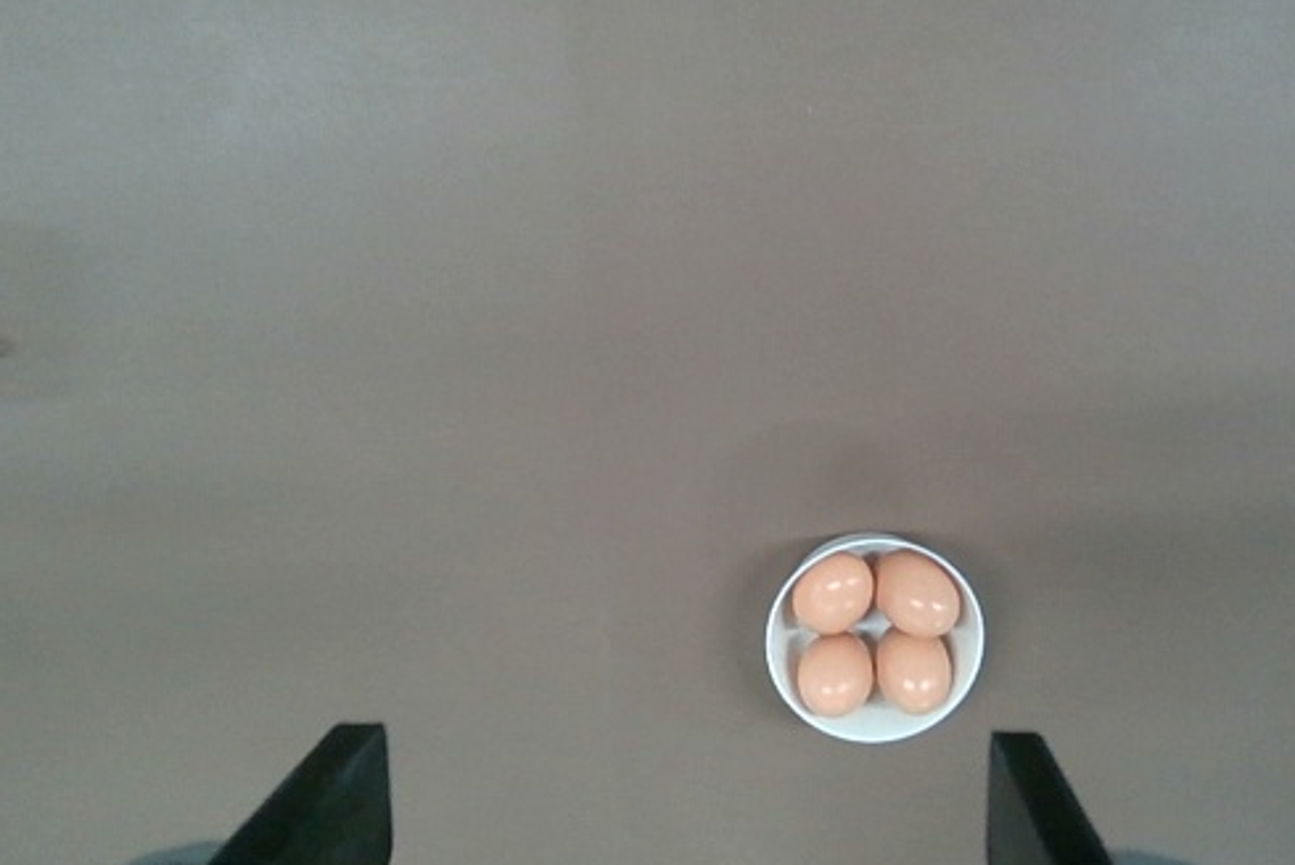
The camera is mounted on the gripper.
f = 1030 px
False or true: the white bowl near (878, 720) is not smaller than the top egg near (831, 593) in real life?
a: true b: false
a
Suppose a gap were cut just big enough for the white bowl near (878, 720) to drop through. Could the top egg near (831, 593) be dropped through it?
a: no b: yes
b
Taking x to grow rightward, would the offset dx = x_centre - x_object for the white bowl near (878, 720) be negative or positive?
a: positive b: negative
b
